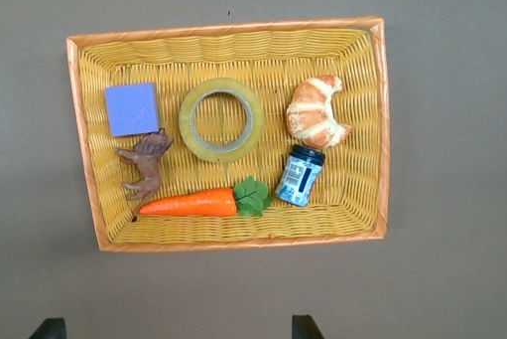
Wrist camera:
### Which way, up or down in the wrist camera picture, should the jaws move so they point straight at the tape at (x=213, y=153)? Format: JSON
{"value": "up"}

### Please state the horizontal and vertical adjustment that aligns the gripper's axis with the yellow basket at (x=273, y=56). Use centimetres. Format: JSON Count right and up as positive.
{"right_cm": 10.7, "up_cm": 18.9}

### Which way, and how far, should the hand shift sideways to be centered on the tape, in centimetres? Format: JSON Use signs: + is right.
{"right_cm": 2.5}

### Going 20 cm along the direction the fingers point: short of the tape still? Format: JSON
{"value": true}

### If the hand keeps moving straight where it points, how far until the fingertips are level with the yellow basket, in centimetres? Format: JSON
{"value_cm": 38.3}

